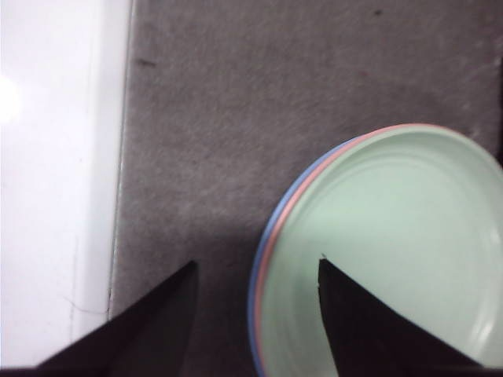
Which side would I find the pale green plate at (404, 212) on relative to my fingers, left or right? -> right
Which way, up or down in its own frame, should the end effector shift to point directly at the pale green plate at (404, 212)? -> down
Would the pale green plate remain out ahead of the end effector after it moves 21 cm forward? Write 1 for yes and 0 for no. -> 0
